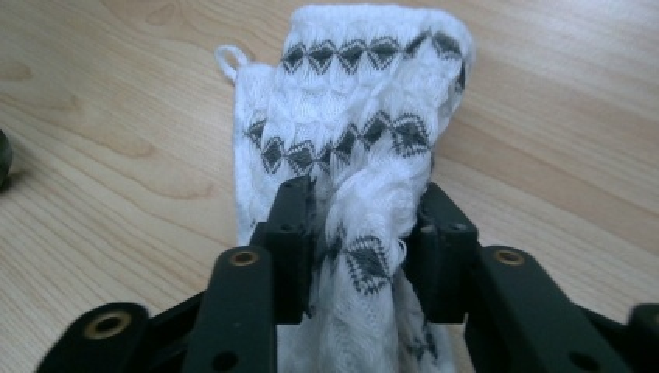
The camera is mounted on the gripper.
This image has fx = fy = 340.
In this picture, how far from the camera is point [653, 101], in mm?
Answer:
118 mm.
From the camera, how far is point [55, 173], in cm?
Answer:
14.0 cm.
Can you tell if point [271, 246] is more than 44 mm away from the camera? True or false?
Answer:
True.
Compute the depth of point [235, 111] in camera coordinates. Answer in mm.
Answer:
124 mm.
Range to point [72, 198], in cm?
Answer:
13.5 cm.
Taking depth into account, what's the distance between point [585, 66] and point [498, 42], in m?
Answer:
0.032 m.
